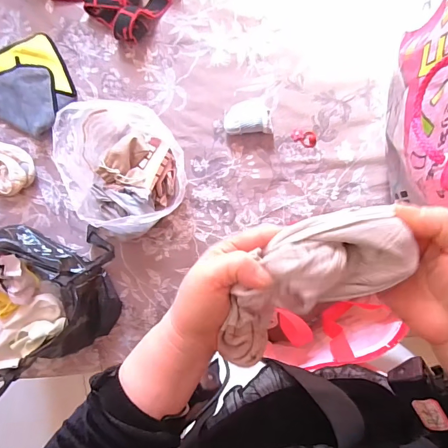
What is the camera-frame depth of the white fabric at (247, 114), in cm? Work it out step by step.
Opposite edges: (223, 118), (271, 118)
Physical size across the view ≈ 9.6 cm
Size in pixels = 271 − 223 = 48 px
Focal length ≈ 380 px
Depth = focal length × physical size / size in pixels = 380 × 9.6 / 48 = 76.0 cm
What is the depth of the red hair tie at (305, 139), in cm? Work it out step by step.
Opposite edges: (290, 137), (317, 137)
Physical size across the view ≈ 5.4 cm
Size in pixels = 317 − 290 = 27 px
Depth = focal length × physical size / size in pixels = 380 × 5.4 / 27 = 76.0 cm
